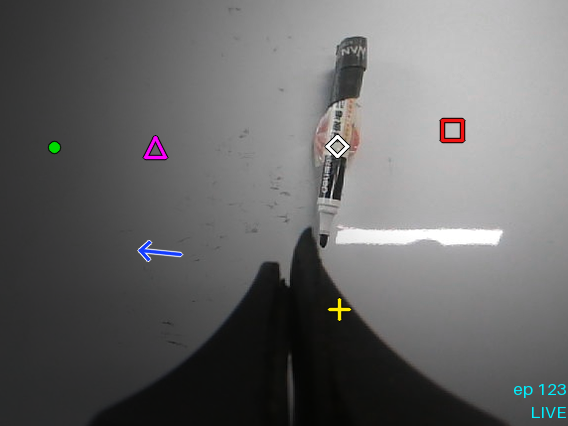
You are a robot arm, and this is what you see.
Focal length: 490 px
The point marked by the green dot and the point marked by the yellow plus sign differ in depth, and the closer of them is the point marked by the yellow plus sign.
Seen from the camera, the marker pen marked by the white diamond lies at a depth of three hundred eight millimetres.
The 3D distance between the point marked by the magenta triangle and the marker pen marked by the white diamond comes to one hundred twenty-six millimetres.
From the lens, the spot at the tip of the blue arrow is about three hundred thirty-two millimetres away.
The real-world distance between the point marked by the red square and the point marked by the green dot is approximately two hundred seventy-five millimetres.
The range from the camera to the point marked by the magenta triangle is three hundred thirty-nine millimetres.
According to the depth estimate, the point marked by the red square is three hundred thirty-one millimetres from the camera.
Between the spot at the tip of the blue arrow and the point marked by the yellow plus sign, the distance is two hundred sixty-four millimetres.
